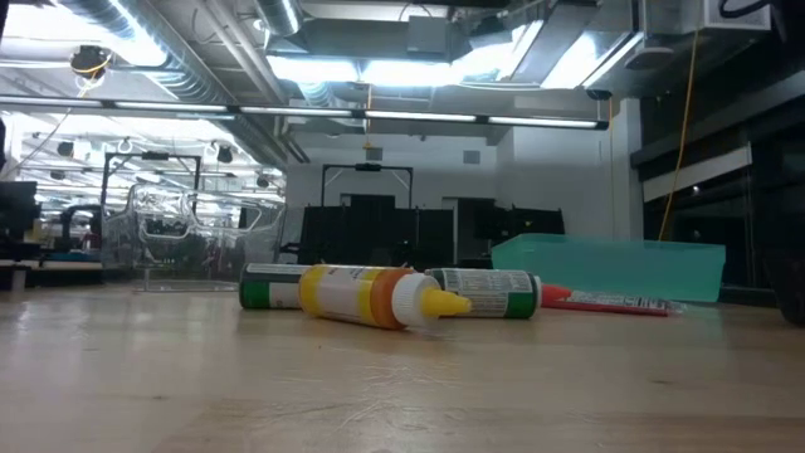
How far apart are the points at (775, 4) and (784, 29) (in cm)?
2.1
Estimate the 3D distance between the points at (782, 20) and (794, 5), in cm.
1.2
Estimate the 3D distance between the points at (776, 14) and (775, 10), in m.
0.003
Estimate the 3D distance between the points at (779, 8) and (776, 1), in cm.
0.5
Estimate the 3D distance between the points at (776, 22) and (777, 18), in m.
0.004
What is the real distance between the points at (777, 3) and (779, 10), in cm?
1.0
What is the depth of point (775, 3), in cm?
28.3
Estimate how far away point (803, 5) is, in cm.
27.2
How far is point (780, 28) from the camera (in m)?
0.29
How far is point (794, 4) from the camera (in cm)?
27.8
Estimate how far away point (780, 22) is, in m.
0.29
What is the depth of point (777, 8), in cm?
28.5
